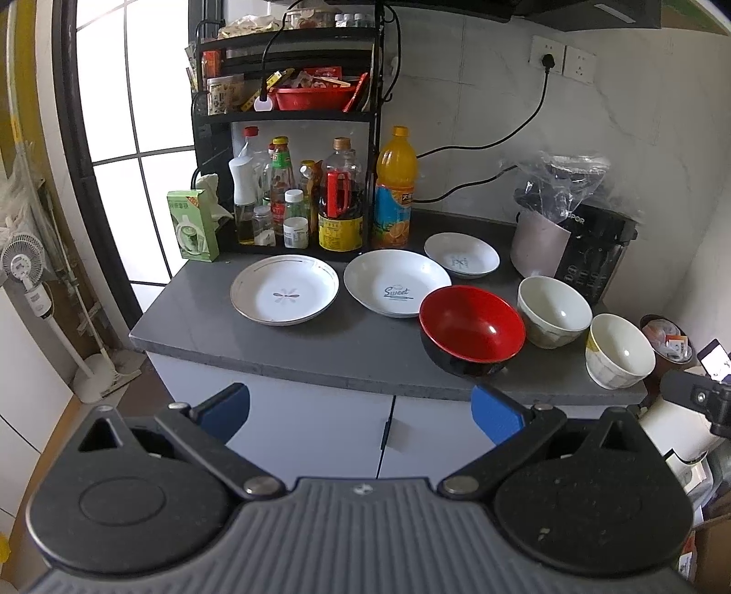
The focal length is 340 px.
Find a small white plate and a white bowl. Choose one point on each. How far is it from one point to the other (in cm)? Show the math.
Small white plate: at (285, 289), depth ~ 64.1 cm
White bowl: at (554, 310), depth ~ 59.4 cm
Difference in the image plane ~ 52.6 cm
Depth difference = 64.1 - 59.4 = 4.7 cm
Total distance = sqrt(difference in the image plane**2 + depth difference**2) = sqrt(52.6**2 + 4.7**2) = 52.8 cm
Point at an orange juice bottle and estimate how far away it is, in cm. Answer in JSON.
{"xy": [397, 167], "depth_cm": 61.8}
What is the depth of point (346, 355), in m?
0.534
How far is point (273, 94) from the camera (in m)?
0.591
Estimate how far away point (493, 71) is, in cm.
59.3
